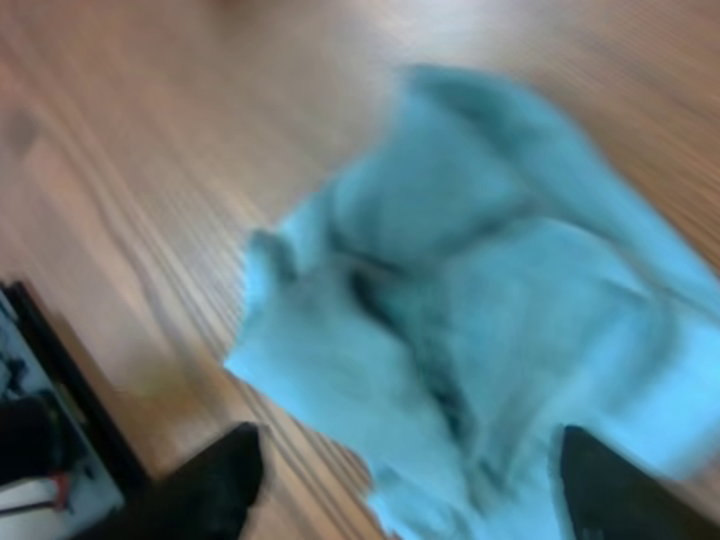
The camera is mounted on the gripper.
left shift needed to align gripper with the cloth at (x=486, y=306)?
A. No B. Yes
A.
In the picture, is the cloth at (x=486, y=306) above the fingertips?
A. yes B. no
A.
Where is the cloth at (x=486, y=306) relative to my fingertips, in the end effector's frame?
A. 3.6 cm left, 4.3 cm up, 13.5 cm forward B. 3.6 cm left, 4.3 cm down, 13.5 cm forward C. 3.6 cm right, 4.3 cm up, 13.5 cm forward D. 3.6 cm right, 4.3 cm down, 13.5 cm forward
D.
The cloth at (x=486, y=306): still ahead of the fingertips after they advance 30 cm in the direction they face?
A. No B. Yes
A.
